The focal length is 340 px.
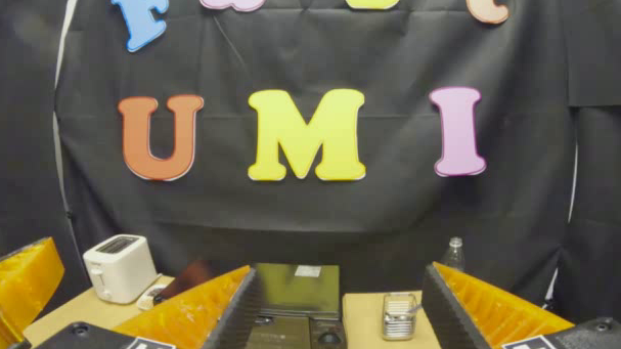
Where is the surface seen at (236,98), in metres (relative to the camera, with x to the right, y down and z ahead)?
(-0.241, -0.271, 1.011)

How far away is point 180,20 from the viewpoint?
3.090ft

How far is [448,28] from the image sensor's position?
0.93m

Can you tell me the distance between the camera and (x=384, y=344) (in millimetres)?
666

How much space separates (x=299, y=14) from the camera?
97.1cm

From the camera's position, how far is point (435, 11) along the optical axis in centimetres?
94.3

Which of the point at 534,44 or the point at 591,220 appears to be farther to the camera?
the point at 534,44

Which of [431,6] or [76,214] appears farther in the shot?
[76,214]

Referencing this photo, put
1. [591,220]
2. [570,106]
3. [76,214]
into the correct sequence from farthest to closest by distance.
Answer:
1. [76,214]
2. [570,106]
3. [591,220]

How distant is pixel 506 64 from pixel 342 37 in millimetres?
579

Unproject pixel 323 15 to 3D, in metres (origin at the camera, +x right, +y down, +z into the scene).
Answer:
(0.036, -0.594, 0.970)

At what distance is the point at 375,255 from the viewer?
1.00 meters

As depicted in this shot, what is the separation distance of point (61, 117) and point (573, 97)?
6.160ft

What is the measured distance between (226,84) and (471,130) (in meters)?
0.81

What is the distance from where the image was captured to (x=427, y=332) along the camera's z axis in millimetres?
693

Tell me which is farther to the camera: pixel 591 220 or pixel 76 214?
pixel 76 214

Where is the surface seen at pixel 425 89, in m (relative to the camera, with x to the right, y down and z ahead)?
(0.365, -0.304, 0.967)

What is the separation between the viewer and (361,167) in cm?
99.7

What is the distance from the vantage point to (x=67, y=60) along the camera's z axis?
865mm

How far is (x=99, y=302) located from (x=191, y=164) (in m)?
0.60

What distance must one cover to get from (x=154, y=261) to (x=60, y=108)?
2.351 ft

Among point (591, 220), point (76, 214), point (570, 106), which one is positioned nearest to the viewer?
point (591, 220)

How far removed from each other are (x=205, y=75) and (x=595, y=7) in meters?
1.42
